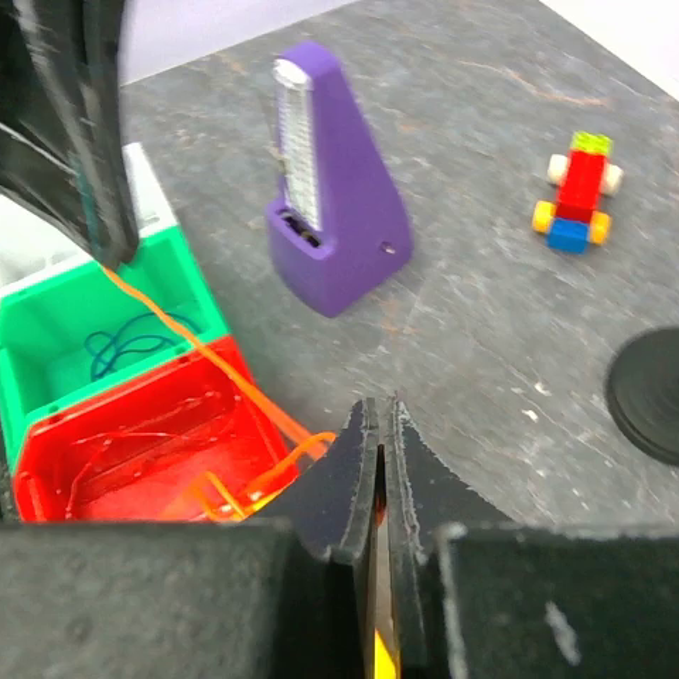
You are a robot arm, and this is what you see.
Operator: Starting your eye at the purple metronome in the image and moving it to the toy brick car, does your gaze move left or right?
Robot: right
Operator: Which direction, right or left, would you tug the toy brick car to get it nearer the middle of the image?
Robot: left
